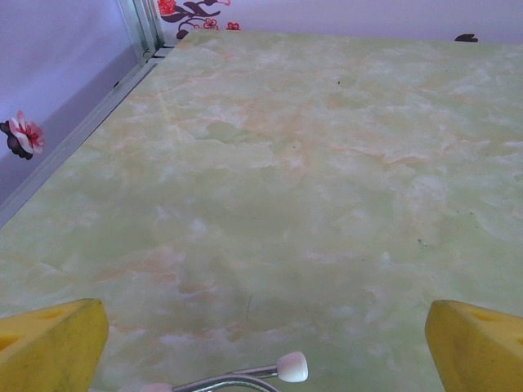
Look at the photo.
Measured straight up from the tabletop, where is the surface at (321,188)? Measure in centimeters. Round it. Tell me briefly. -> The surface at (321,188) is 0 centimeters above the tabletop.
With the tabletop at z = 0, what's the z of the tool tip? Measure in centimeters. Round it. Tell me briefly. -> To bring its tips level with the tabletop, the hand must descend 8 centimeters.
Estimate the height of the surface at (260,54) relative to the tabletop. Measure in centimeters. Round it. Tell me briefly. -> The surface at (260,54) is 0 centimeters above the tabletop.
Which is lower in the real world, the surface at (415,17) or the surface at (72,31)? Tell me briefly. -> The one that's lower is the surface at (415,17).
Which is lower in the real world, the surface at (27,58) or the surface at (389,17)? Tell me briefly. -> Of the surface at (27,58) and the surface at (389,17), the surface at (389,17) is lower.
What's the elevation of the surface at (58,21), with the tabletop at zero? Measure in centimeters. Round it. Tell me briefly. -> Relative to the tabletop, the height of the surface at (58,21) is 6 centimeters.
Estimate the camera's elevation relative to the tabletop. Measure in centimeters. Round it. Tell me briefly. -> The lens's height over the tabletop is 17 centimeters.
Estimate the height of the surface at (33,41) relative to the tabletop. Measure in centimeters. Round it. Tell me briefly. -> Relative to the tabletop, the height of the surface at (33,41) is 5 centimeters.
